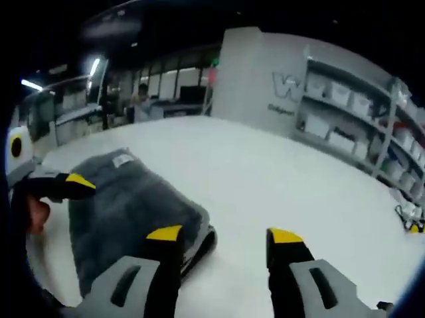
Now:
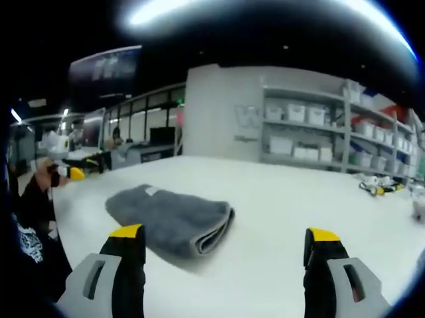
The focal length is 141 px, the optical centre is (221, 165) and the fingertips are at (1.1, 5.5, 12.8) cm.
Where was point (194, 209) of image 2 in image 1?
[153, 204]
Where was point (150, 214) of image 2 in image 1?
[101, 194]
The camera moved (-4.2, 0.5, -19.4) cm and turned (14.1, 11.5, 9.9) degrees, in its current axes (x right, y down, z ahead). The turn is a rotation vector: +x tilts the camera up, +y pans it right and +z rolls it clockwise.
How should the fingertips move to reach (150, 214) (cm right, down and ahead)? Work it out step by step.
Same point in image 1: (101, 194)
Lens distortion: too large to triangulate
Depth ≈ 27.5 cm
Right of the camera ≈ -16.2 cm
Down from the camera ≈ 11.3 cm
Offset = (right, down, depth) - fingertips = (-16.2, 11.3, 27.5) - (1.1, 5.5, 12.8) = (-17.3, 5.8, 14.7) cm
Is that point where the fingertips would close? no
